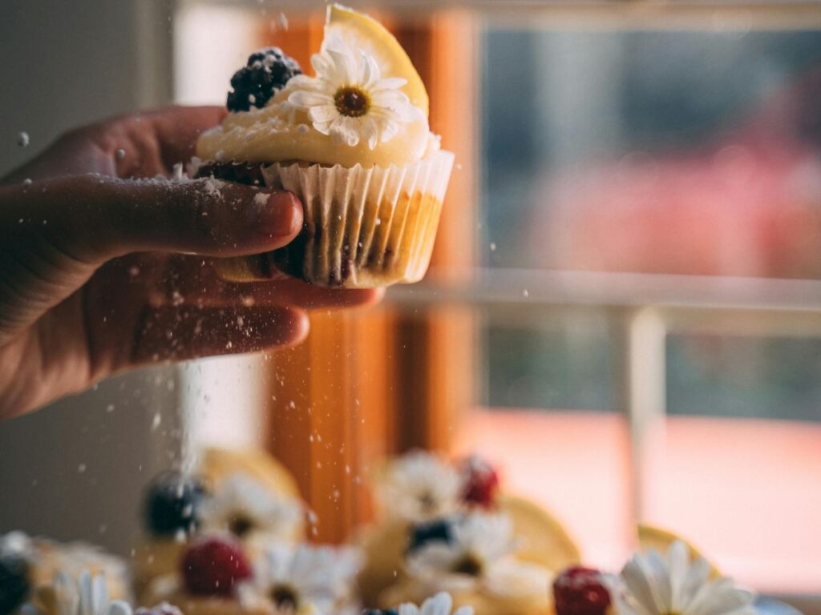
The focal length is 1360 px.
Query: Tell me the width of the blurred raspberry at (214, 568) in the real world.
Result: about 1.9 cm
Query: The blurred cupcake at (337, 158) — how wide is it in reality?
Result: about 7.1 cm
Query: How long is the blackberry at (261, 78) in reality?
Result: about 2.1 cm
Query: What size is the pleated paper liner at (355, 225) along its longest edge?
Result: about 6.1 cm
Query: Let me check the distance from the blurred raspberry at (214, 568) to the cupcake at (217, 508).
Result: about 4.3 cm
